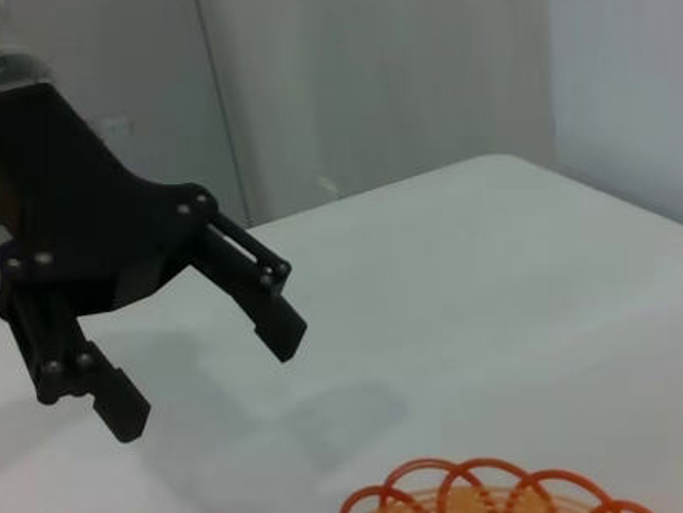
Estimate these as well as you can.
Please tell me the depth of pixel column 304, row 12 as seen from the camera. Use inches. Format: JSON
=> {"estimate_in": 58.6}
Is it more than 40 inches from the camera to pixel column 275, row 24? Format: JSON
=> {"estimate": true}
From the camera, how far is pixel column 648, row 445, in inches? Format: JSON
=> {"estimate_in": 20.1}
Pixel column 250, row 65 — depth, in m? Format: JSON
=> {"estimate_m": 1.852}
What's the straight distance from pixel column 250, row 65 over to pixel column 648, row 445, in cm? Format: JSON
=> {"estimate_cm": 145.0}
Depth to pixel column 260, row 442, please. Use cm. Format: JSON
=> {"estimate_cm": 55.8}
